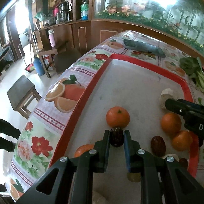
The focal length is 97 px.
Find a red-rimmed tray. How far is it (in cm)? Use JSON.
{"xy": [92, 87], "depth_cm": 15.7}
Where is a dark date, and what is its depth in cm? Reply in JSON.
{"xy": [116, 136], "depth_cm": 10.6}
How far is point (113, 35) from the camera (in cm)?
94.1
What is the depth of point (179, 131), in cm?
12.9
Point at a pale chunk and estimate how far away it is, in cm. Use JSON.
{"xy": [166, 95], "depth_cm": 14.6}
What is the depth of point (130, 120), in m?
0.151
